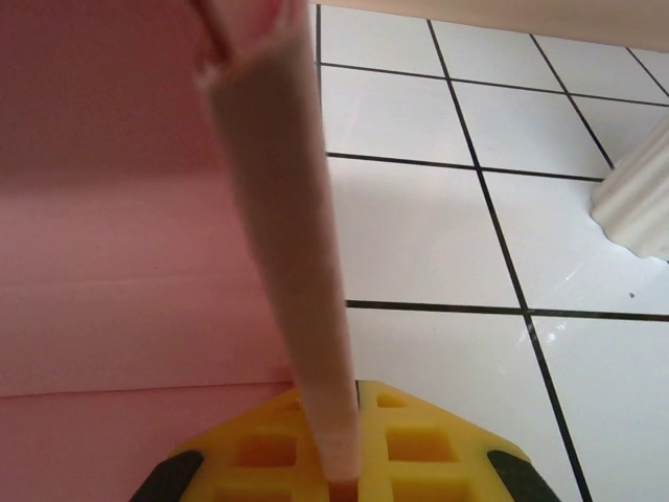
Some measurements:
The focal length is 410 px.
how far away is the point at [198, 254] from the camera in this shot
about 13.1 centimeters
camera to the point at [525, 343] distance pls
about 18.6 centimeters
Measure how far the point at [142, 315] and the point at [198, 254] are from each other.
about 2.5 centimeters
How much distance lies between the point at [123, 59] and the point at [361, 312], point to point?
about 13.2 centimeters
how far past the point at [123, 59] is the point at [361, 312], depth-wise
about 4.6 centimeters
Which of the point at [142, 315] or the point at [547, 151] is the shorter distance from the camera?
the point at [142, 315]
